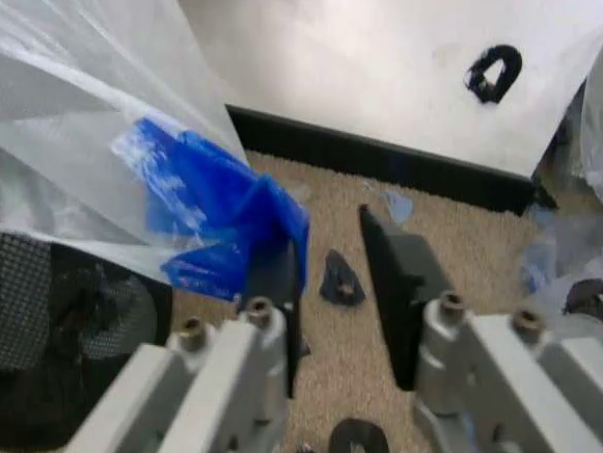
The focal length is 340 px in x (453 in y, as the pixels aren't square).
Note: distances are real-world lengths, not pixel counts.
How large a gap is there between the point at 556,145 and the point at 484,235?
0.144 metres

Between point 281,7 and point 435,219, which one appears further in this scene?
point 435,219

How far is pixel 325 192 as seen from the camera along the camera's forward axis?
494mm

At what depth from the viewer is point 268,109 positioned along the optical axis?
493 millimetres

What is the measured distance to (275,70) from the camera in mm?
461

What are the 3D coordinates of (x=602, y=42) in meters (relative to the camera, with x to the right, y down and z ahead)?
(0.357, -0.164, 0.406)

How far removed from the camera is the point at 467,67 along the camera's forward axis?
1.424ft

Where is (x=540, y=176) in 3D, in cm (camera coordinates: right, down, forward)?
(35.6, -5.6, 50.5)

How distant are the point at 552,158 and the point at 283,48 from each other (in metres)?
0.414

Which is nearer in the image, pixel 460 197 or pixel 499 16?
pixel 499 16

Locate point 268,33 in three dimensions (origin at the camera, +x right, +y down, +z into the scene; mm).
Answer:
(-43, -188, 438)

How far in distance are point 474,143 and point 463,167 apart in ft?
0.097

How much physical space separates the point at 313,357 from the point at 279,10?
31.6 cm

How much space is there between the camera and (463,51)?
425 mm

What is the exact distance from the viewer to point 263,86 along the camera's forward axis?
47.6 centimetres

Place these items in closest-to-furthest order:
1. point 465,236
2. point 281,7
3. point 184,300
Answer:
point 184,300 < point 281,7 < point 465,236

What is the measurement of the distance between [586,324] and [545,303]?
6.3cm

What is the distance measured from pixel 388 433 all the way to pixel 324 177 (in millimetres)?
287

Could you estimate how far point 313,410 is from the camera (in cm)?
31.5

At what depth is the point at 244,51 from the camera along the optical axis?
453 mm

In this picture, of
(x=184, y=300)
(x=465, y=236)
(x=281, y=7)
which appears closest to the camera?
(x=184, y=300)

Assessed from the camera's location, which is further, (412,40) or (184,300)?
(412,40)

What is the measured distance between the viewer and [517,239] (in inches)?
19.55
